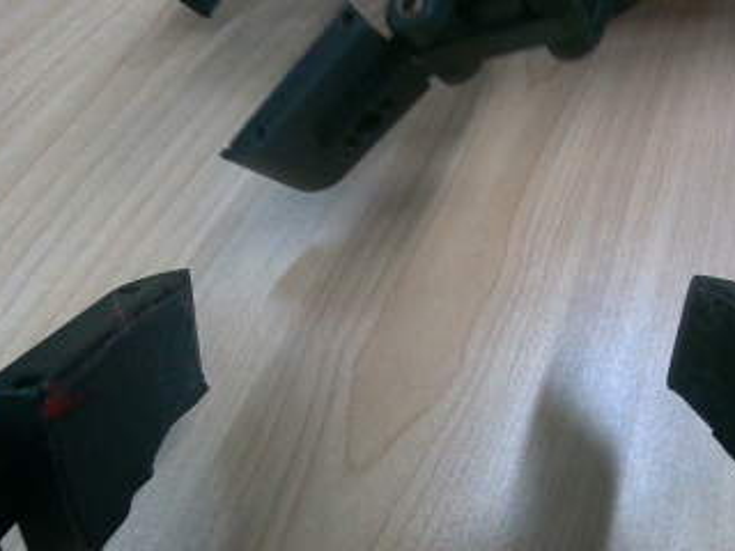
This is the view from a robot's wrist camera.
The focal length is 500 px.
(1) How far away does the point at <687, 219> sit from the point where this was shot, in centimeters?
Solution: 13.3 centimeters
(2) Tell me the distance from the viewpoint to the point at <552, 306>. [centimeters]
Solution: 12.2 centimeters
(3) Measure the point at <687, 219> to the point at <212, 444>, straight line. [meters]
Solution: 0.135 meters
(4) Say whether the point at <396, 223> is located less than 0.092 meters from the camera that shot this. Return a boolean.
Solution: false
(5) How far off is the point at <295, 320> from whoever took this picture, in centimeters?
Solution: 12.1 centimeters
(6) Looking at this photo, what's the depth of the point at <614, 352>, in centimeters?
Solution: 11.6 centimeters
